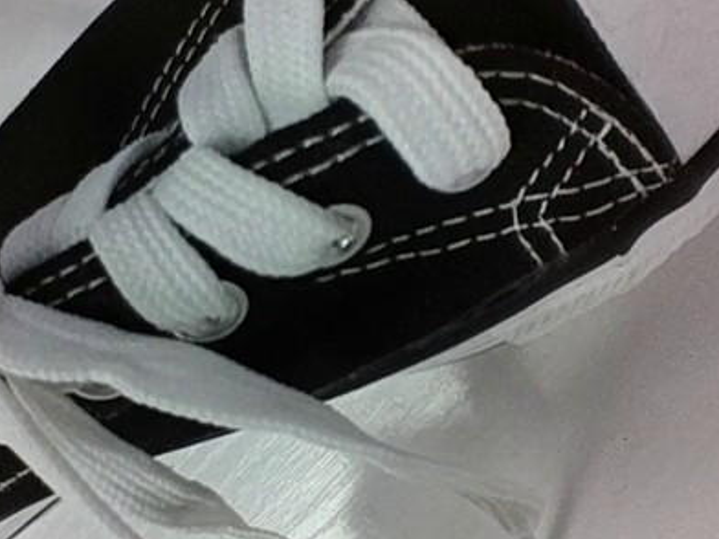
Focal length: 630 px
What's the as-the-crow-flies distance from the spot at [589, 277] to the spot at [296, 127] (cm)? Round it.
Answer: 4
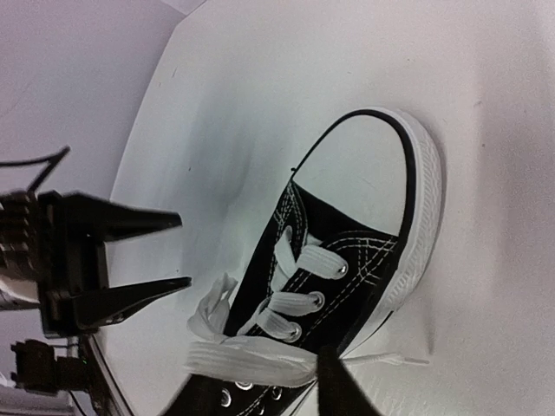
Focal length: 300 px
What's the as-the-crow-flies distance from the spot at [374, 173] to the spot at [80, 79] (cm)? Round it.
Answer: 65
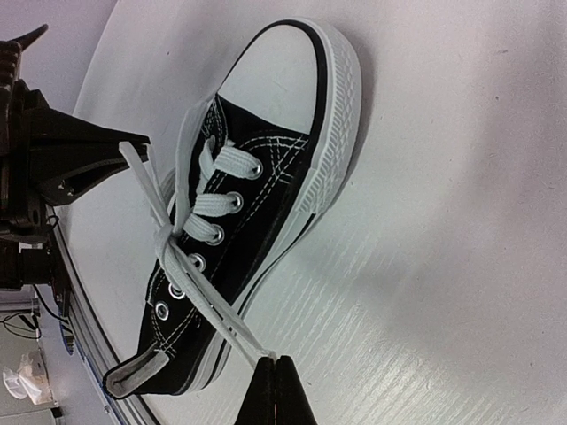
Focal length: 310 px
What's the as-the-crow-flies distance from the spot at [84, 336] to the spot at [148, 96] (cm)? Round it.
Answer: 32
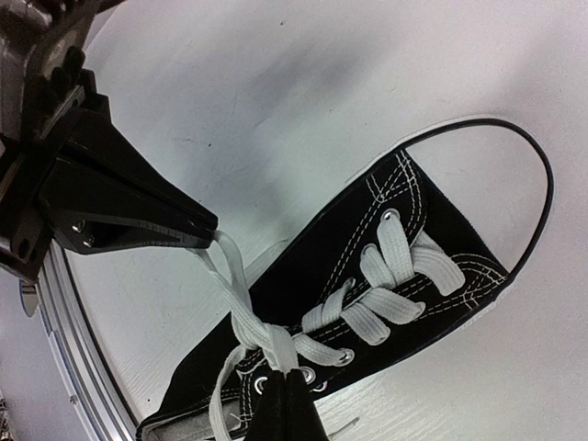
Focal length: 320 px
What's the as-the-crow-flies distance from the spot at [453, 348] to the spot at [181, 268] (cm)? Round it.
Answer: 19
